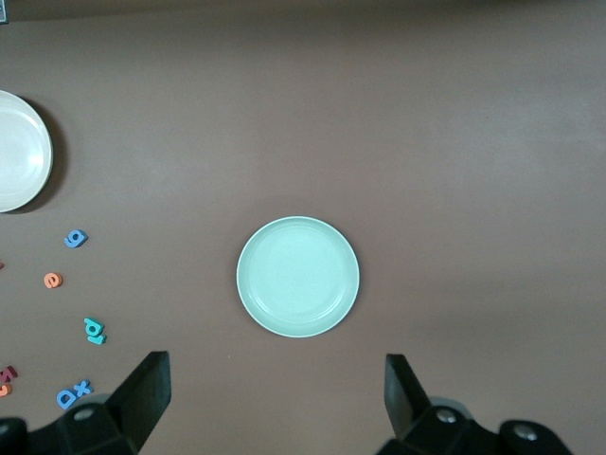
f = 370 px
What's the approach-axis offset to the green plate seen at (x=298, y=277) from the fingertips? (Unit: centimetres)

44.3 centimetres

aligned with the green plate seen at (x=298, y=277) within 2.9 centimetres? Write 1 for yes and 0 for no.

0

